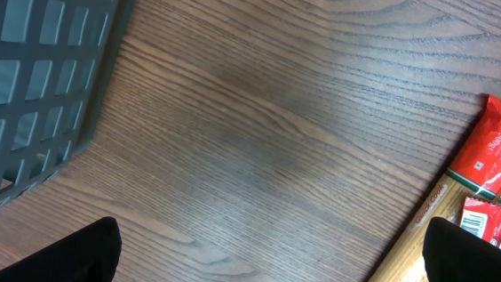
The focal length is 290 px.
(1) Depth reading at the grey basket @ 56,12? Give it in cm.
Solution: 16.6
(2) Which side would I find the grey basket @ 56,12 on relative to my fingers, left or right?
Solution: left
